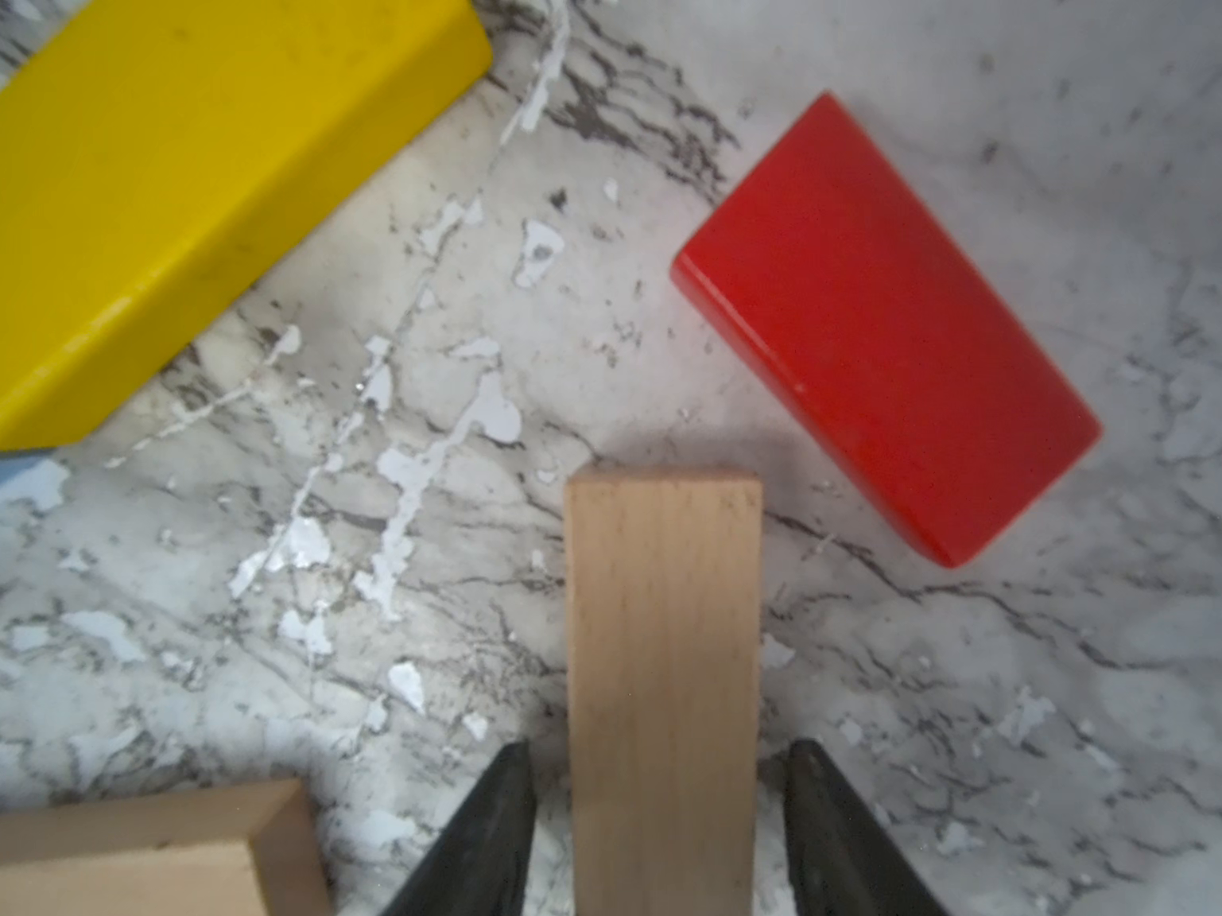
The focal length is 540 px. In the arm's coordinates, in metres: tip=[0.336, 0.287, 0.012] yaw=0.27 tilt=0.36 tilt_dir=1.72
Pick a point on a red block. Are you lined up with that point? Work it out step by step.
Red block: at (825, 273)
Where the gripper would land: (649, 778)
Offset right in the picture ≈ 0.022 m
Offset up in the picture ≈ 0.078 m
Picture right, in the arm's axes = (cos(yaw), sin(yaw)) = (cos(0.27), sin(0.27)) = (0.964, 0.267)
Picture up, in the arm's axes = (-sin(yaw), cos(yaw)) = (-0.267, 0.964)
Move = offset right × picture right + offset up × picture up = 0.022 × (0.964, 0.267) + 0.078 × (-0.267, 0.964) = (0.000, 0.081) m
New position = tip + move = (0.336, 0.287) + (0.000, 0.081) = (0.336, 0.368) m
Length of the move = √(0.000² + 0.081²) = 0.081 m
Lined up (within 0.02 m)? 0.081 ≥ 0.02, so no
